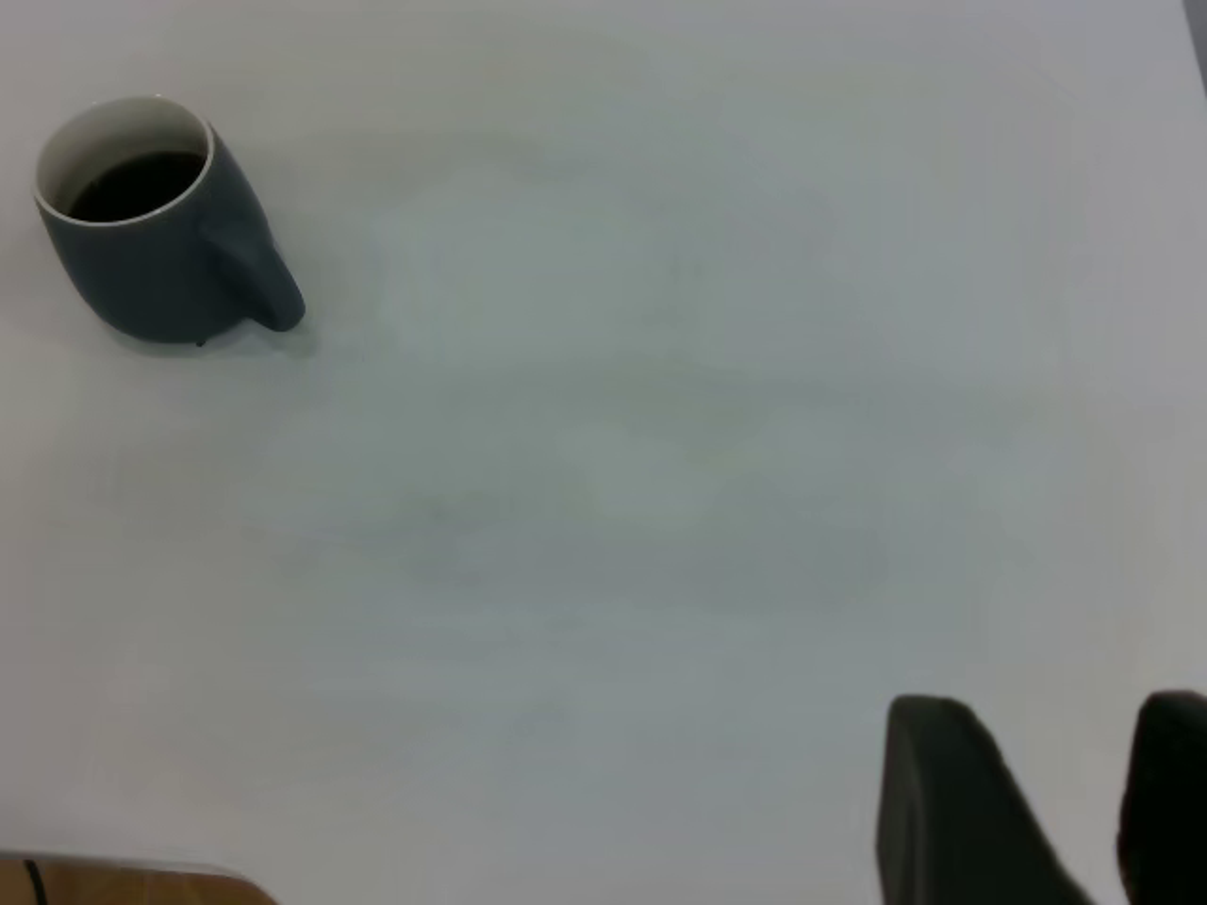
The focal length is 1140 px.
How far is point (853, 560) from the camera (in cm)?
51.4
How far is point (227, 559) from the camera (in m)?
0.513
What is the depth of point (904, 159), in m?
0.625
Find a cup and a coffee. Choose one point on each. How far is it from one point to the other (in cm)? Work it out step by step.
Cup: at (174, 272), depth ≈ 52.5 cm
Coffee: at (153, 180), depth ≈ 54.2 cm
Gap in the image plane ≈ 4.9 cm
Depth gap = 54.2 - 52.5 = 1.7 cm
Total distance = √(gap in the image plane² + depth gap²) = √(4.9² + 1.7²) = 5.2 cm
